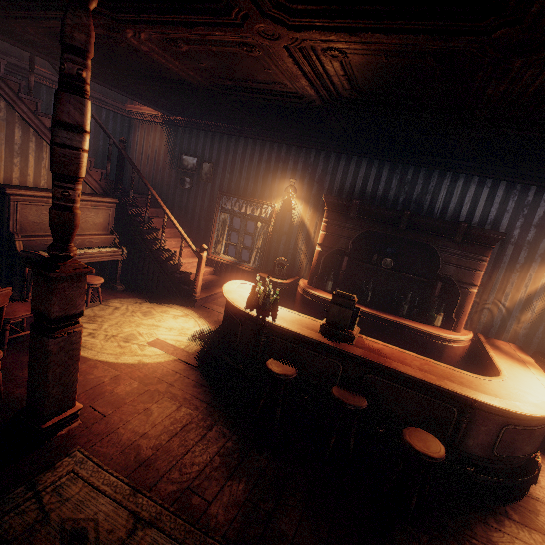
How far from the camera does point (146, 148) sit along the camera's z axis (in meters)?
8.48

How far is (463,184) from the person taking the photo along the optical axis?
18.6ft

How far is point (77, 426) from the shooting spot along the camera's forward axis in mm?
3284

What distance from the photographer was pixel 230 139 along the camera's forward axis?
24.5 ft

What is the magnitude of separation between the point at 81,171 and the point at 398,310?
17.6ft

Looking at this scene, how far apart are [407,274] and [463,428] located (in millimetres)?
2874

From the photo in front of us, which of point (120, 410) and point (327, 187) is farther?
point (327, 187)

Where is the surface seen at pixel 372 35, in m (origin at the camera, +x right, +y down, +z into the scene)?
(0.77, -1.80, 2.38)

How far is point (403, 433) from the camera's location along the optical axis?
10.1 feet

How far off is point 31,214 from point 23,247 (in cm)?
56

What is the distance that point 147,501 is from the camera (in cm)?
267

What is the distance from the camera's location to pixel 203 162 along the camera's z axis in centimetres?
780

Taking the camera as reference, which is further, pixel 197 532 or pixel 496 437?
pixel 496 437

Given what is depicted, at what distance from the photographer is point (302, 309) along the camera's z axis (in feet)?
21.3

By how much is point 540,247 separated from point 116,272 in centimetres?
805

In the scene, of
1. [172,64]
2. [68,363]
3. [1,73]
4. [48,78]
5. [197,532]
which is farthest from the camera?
[48,78]

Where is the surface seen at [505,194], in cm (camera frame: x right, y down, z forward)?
(410, -138, 544)

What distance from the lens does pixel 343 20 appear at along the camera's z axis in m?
2.28

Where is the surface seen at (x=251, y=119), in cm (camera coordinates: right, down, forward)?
(-40, -300, 624)

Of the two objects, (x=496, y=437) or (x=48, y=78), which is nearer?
(x=496, y=437)

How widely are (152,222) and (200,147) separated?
2164 millimetres

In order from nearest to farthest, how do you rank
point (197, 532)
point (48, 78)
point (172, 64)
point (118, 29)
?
point (197, 532), point (118, 29), point (172, 64), point (48, 78)

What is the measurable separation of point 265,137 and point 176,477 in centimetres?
636
